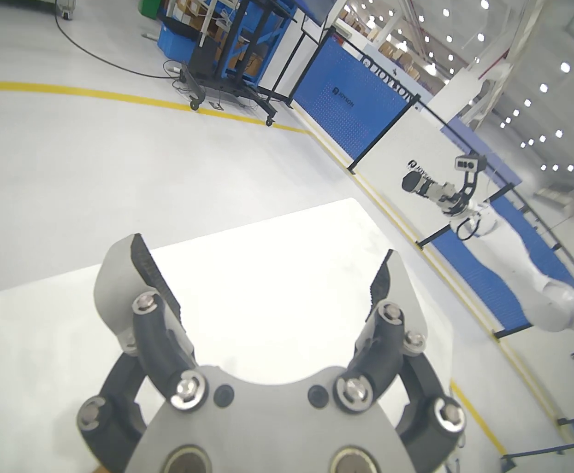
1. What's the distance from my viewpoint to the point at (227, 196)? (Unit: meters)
About 1.412 meters.
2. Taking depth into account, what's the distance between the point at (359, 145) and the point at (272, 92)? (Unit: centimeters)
About 145.3 centimeters.
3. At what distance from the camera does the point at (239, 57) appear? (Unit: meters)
About 2.416 meters.
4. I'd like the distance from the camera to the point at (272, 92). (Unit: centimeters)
About 312.6 centimeters.
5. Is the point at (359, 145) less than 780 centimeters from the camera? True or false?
True.
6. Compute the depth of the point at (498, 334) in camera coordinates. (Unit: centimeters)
About 259.9 centimeters.
